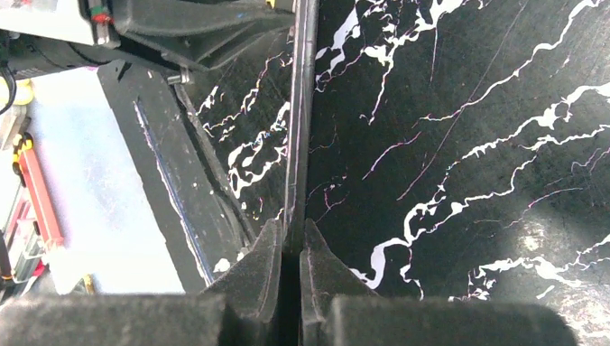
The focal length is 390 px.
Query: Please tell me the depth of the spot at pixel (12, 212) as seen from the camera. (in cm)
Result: About 86.1 cm
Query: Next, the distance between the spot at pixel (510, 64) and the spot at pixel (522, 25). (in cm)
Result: About 2.0 cm
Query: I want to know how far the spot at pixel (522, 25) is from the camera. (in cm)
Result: About 20.7 cm
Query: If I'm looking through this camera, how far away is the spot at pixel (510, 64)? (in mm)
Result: About 213 mm
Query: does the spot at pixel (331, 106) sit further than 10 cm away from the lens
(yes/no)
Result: Yes
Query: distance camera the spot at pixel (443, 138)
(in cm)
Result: About 24.0 cm
